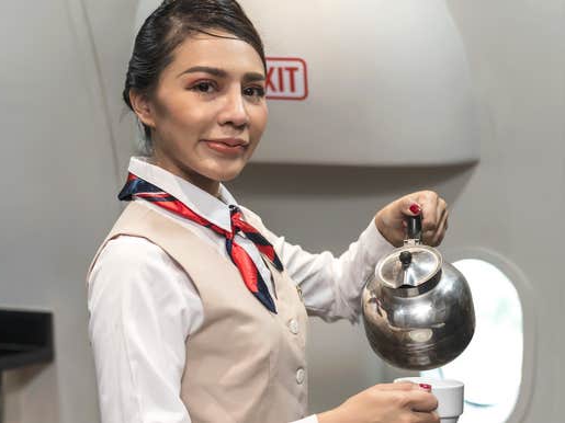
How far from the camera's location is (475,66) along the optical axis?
172cm

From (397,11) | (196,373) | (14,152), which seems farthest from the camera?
(14,152)

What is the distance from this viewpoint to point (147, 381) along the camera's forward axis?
1.07 metres

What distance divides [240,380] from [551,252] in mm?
767

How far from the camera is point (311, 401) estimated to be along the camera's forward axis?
6.29 feet

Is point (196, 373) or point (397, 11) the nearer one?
point (196, 373)

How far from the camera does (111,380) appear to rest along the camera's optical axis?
1.08 m

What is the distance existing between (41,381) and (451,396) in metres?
1.21

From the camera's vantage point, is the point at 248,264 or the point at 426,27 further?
the point at 426,27

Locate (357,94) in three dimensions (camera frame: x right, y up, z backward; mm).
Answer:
(119, 186, -1688)

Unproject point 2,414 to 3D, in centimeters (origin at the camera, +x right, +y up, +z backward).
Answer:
(-59, -43, -225)

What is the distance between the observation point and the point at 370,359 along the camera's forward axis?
74.4 inches

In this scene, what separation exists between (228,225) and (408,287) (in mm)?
235

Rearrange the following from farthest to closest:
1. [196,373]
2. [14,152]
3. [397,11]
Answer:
[14,152] > [397,11] > [196,373]

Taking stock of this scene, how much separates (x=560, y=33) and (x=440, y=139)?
0.25m

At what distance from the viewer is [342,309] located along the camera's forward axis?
149cm

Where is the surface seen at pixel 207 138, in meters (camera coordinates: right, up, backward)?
(-0.08, 0.08, -1.17)

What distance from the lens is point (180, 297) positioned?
1.12 m

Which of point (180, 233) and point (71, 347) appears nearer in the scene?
point (180, 233)

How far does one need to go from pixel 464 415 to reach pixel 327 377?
0.83 feet

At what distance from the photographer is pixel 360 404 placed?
3.58ft

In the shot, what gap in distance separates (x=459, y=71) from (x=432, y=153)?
14 centimetres

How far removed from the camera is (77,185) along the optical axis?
2081 millimetres
